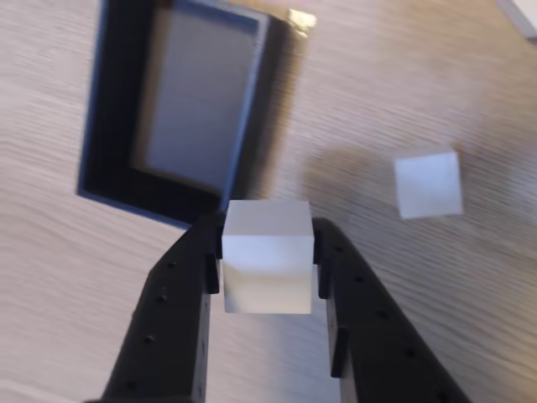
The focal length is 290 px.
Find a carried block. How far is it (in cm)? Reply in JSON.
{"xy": [266, 266], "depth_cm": 11.0}
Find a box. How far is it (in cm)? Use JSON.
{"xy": [118, 101], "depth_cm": 15.6}
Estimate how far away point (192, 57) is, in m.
0.160
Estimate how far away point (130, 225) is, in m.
0.187
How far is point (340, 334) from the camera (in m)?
0.078
